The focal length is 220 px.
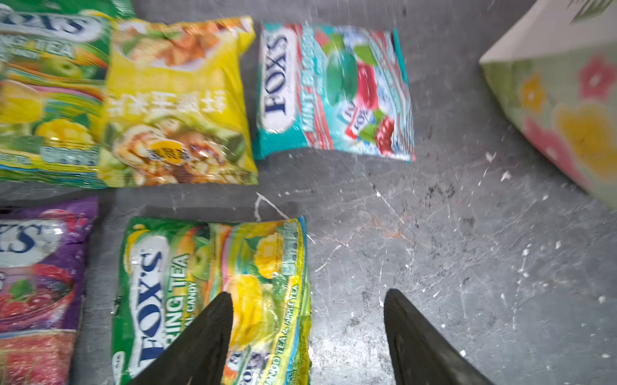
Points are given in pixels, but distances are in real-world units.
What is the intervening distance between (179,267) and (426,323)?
16.3 centimetres

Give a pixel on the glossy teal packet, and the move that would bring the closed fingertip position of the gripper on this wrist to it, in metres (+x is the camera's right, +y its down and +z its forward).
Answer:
(333,93), offset (0.023, -0.123, 0.094)

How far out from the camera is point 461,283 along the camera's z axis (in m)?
0.20

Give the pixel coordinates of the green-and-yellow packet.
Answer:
(247,276)

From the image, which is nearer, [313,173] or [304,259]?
[304,259]

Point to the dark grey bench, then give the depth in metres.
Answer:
(468, 266), 0.208 metres

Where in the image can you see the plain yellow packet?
[177,103]

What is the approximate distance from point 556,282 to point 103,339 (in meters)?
0.42

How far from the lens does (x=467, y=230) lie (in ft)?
0.70

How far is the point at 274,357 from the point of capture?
155mm

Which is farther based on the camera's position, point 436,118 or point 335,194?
point 436,118

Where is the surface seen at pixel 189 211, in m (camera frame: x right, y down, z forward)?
(-0.109, 0.026, 0.199)

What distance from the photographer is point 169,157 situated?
172 mm

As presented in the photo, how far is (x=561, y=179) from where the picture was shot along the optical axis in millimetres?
228

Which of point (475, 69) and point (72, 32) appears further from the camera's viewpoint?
point (475, 69)

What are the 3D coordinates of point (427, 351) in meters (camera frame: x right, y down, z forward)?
(0.035, 0.046, 0.063)

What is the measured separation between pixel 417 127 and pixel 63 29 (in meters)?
0.33

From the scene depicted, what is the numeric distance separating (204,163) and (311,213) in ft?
0.33

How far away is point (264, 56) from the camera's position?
19.6 centimetres

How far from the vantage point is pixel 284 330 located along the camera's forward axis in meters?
0.16

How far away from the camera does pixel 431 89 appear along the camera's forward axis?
234 mm
